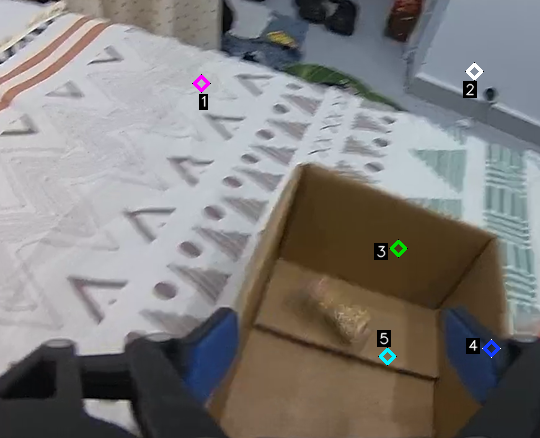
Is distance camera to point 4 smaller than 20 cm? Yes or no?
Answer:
Yes
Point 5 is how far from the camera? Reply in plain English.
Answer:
About 31.6 cm.
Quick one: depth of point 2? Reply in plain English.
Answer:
The camera is 136.1 cm from point 2.
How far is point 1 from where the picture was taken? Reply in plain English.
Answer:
Somewhere near 52.2 cm.
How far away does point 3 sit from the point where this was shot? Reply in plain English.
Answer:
That's 32.7 cm.
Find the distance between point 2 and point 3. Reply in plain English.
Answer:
It's about 128.8 cm.
